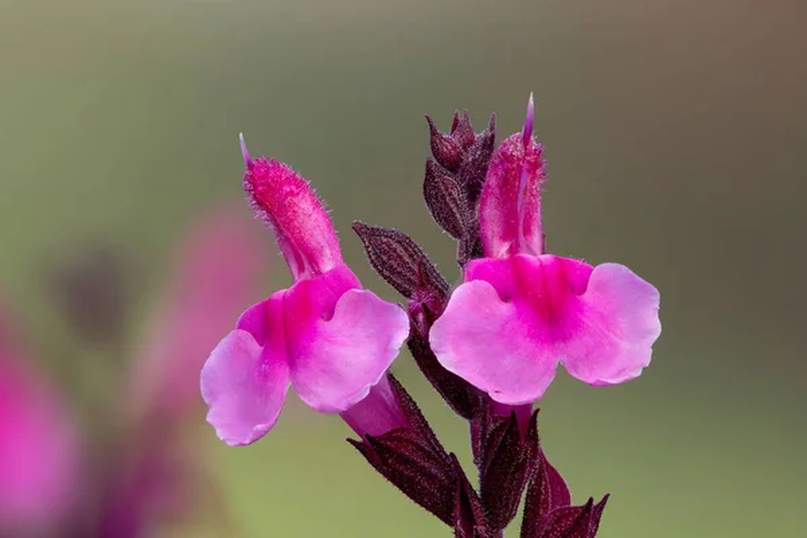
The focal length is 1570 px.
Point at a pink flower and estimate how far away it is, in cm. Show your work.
Pixel: (299, 322)
Edge pixels: (256, 440), (310, 187)
Apparent size = √((310 − 256)² + (440 − 187)²) = 259 px
Real size ≈ 2.1 cm
Distance = focal length × real size ÷ apparent size = 1570 × 2.1 ÷ 259 = 12.7 cm
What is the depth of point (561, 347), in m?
0.124
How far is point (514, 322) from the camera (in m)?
0.124
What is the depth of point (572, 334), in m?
0.125
